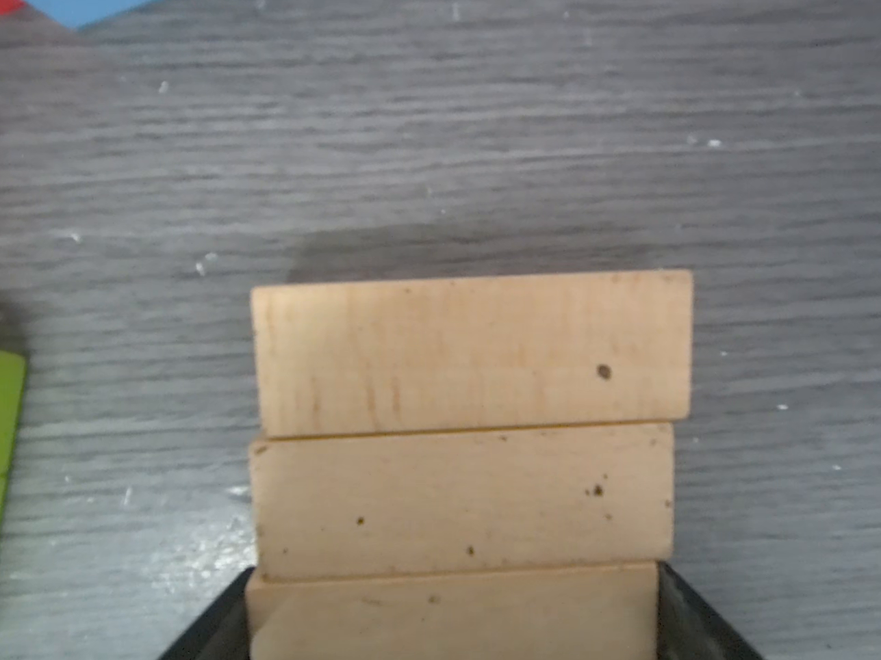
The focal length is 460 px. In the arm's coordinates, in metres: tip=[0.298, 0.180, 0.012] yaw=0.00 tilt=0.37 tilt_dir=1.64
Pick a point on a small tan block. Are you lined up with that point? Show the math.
Small tan block: pixel (503, 635)
Where the gripper would land: (465, 580)
Offset right in the image ≈ 0.007 m
Offset up in the image ≈ 0.001 m
Image right, in the arm's axes = (cos(yaw), sin(yaw)) = (cos(0.00), sin(0.00)) = (1.000, 0.000)
Image up, in the arm's axes = (-sin(yaw), cos(yaw)) = (0.000, 1.000)
Move = offset right × image right + offset up × image up = 0.007 × (1.000, 0.000) + 0.001 × (0.000, 1.000) = (0.007, 0.001) m
Goal = tip + move = (0.298, 0.180) + (0.007, 0.001) = (0.305, 0.181) m
Length of the move = √(0.007² + 0.001²) = 0.007 m
Lined up (within 0.02 m)? 0.007 < 0.02, so yes
